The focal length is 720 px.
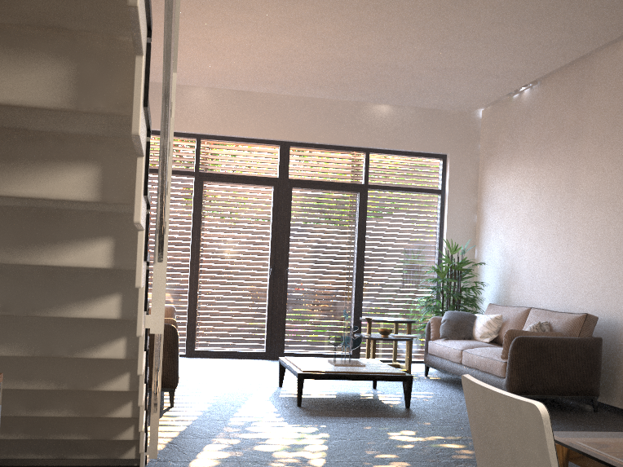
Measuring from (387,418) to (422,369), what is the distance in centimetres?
348

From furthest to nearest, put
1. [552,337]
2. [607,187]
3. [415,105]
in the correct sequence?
[415,105] > [607,187] > [552,337]

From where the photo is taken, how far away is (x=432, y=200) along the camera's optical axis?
1012cm

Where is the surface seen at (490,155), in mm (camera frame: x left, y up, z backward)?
(-2399, 1046, -9764)

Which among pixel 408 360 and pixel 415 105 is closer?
pixel 408 360

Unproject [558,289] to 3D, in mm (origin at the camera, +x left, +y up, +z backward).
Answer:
(-2679, -611, -7829)

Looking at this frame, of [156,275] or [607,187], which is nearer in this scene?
[156,275]

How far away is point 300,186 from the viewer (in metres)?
9.68

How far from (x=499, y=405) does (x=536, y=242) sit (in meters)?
7.19

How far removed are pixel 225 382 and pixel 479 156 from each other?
196 inches

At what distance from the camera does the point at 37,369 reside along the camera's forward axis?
290 centimetres

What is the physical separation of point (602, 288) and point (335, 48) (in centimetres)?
354

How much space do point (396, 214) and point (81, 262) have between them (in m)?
8.12

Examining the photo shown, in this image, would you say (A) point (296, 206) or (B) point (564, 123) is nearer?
(B) point (564, 123)

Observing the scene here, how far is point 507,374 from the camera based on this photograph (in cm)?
652

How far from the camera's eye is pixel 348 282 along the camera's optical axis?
32.3ft

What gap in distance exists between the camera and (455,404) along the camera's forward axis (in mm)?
6704

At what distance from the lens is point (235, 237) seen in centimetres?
956

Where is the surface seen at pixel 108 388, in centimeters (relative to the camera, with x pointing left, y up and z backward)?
(84, -64, -295)

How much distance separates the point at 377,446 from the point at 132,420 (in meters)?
1.97

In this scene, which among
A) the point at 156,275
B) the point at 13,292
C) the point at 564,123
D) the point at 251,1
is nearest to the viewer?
the point at 13,292

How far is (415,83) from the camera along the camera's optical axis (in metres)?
8.45

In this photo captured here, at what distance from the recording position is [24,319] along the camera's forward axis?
8.61ft
